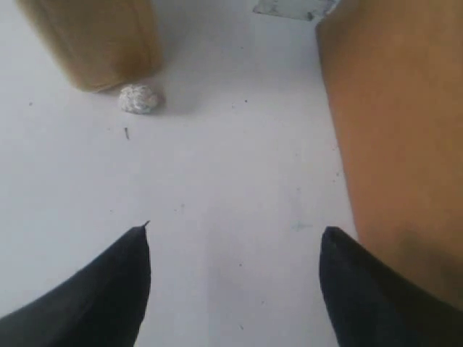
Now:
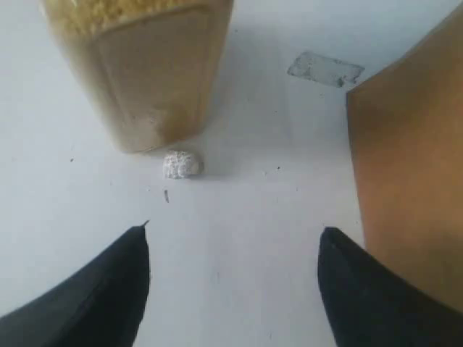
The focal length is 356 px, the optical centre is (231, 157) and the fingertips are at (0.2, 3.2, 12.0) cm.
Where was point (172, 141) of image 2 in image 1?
[129, 75]
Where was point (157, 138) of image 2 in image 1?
[114, 74]
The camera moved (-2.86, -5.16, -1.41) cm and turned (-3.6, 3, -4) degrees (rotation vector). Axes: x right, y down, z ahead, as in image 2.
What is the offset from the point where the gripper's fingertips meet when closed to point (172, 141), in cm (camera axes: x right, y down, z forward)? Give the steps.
Same point in image 1: (129, 75)
Lens distortion: small
Corrected for the turn = (129, 75) rotated by (3.6, -3, 4) degrees = (114, 42)
Shift in y = 42 − 141 = -99 px
Pixels from centre = 42 − 157 = -115 px
Depth = (focal length × move down − pixels from centre × move ahead) ÷ shift = (356 × (-5.16) − (-115) × (-1.41)) ÷ (-99) = (-1836.96 − 162.15) ÷ (-99) = -1999.11 ÷ (-99) = 20.2 cm
Right of the camera = (x − centre x) × depth ÷ focal length = (172 − 231) × 20.2 ÷ 356 = -3.3 cm
Down from the camera = (y − centre y) × depth ÷ focal length = (141 − 157) × 20.2 ÷ 356 = -0.9 cm
From the fingertips = (right, down, depth) − fingertips = (-3.3, -0.9, 20.2) − (0.2, 3.2, 12.0) = (-3.5, -4.1, 8.2) cm
Would closing now pinch that exact spot? no
